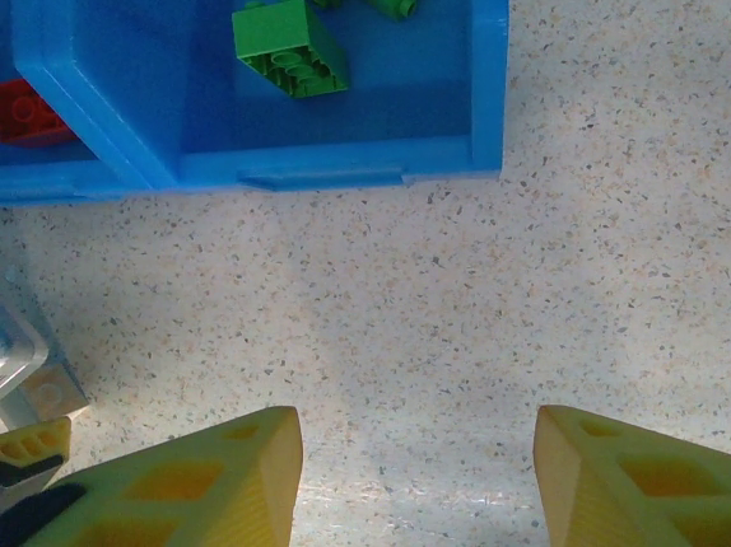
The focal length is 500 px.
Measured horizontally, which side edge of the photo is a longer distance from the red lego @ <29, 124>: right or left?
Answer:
Right
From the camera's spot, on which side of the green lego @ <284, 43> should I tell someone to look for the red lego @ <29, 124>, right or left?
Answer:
Left
